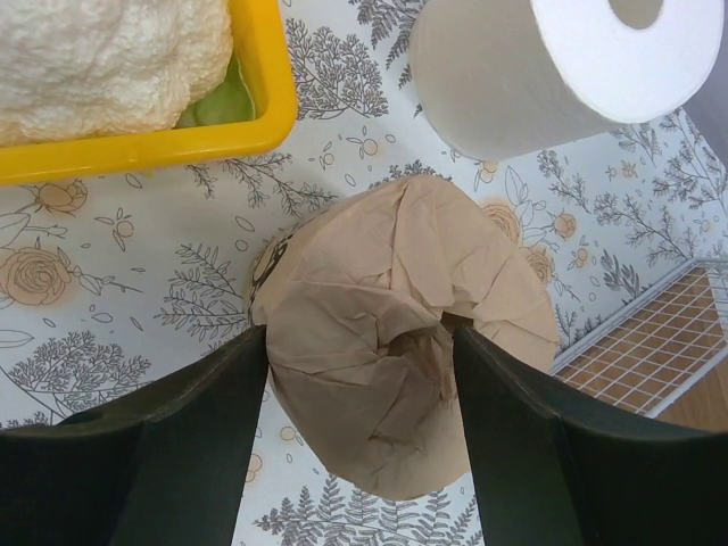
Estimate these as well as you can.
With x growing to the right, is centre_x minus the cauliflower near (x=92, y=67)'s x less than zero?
No.
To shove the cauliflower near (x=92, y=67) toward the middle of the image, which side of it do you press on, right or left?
Left.
